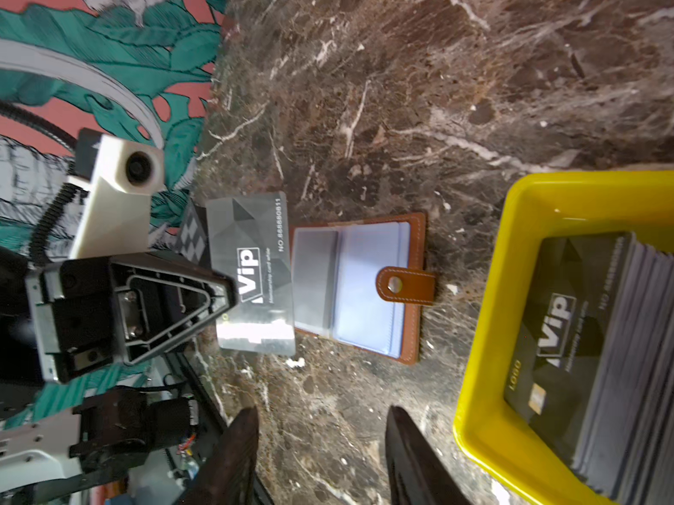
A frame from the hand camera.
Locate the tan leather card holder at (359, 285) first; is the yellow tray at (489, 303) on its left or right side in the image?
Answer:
right
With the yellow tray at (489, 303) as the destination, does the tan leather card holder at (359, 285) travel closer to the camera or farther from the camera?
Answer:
closer
